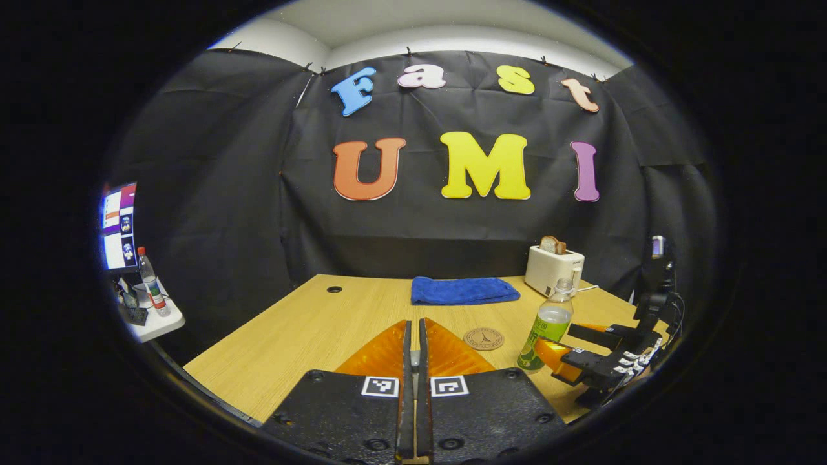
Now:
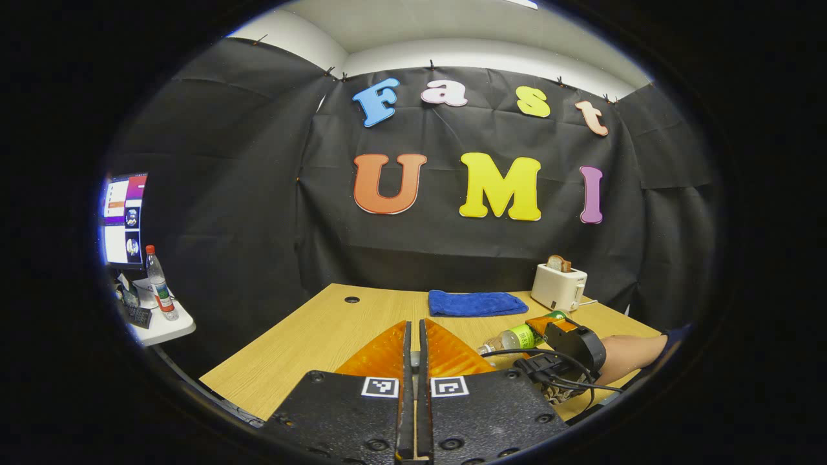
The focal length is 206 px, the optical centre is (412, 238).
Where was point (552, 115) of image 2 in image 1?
[536, 92]
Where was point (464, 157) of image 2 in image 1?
[443, 137]
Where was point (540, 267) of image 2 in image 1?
[533, 250]
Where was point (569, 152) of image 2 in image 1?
[558, 128]
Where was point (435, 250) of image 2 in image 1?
[418, 235]
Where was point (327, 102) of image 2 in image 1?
[306, 96]
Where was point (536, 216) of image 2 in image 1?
[525, 194]
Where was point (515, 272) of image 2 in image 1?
[506, 256]
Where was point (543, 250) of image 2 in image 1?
[535, 231]
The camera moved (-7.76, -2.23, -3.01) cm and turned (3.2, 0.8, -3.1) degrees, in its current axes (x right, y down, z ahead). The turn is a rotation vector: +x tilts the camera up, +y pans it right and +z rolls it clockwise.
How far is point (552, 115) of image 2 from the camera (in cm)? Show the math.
In image 1: (536, 92)
Lens distortion: too large to triangulate
Estimated depth: about 70.2 cm
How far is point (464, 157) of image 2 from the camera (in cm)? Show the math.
In image 1: (443, 137)
Lens distortion: too large to triangulate
Estimated depth: about 77.8 cm
